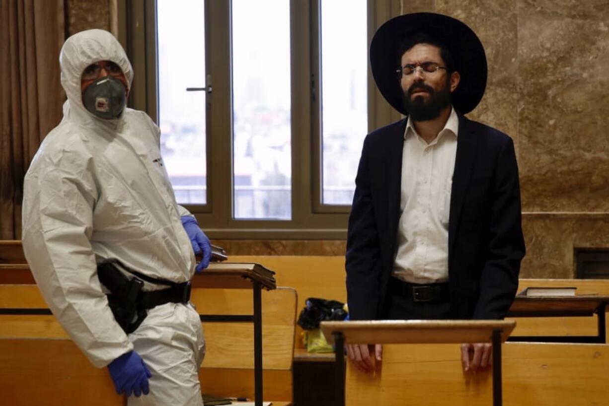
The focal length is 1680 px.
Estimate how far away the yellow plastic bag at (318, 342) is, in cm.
815.5
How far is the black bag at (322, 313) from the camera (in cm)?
824.5
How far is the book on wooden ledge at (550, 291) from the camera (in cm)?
642.1
